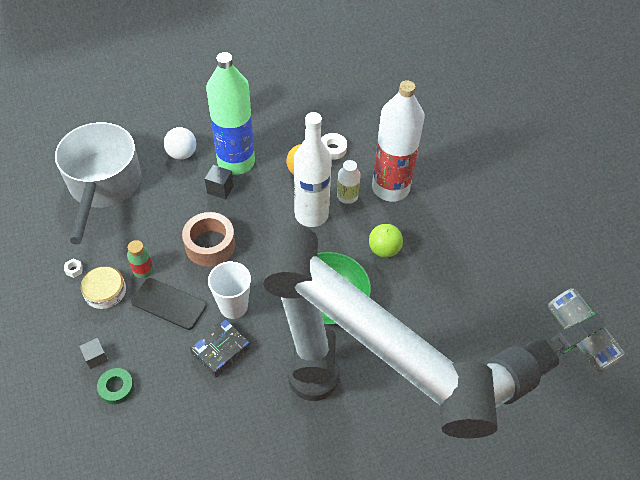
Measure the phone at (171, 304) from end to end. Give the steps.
Physical span ~ 14.1 cm
Edges: (139, 290), (199, 317)
Apparent span = sqrt((199 - 139)**2 + (317 - 290)**2) = 66 px
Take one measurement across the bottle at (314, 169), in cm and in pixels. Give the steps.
Physical span ~ 7.2 cm
Edges: (294, 169), (330, 169)
Apparent span = 330 - 294 = 36 px
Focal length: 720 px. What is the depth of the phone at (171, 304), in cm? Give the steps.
Depth = focal length * physical span / apparent span = 720 * 14.1 / 66 = 153.8 cm
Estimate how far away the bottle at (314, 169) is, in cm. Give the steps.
Depth = focal length * physical span / apparent span = 720 * 7.2 / 36 = 144.0 cm
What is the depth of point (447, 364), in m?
0.97
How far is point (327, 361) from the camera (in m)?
1.25
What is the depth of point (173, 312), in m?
1.44
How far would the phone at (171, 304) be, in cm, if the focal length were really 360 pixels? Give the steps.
Depth = focal length * physical span / apparent span = 360 * 14.1 / 66 = 76.9 cm
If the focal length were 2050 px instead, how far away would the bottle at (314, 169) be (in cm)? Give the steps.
Depth = focal length * physical span / apparent span = 2050 * 7.2 / 36 = 410.0 cm
